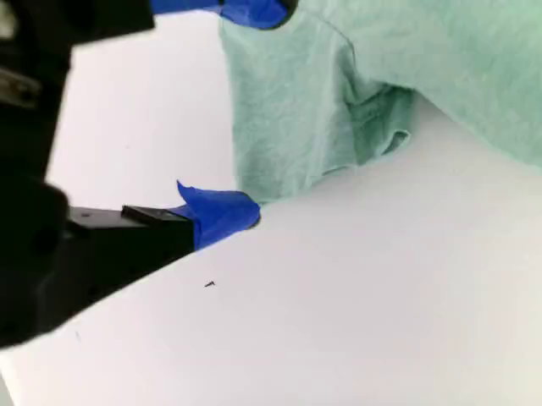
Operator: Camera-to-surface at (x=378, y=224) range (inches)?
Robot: 9.6
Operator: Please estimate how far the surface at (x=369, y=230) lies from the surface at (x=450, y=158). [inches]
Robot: 2.5
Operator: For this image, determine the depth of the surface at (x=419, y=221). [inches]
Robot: 9.2
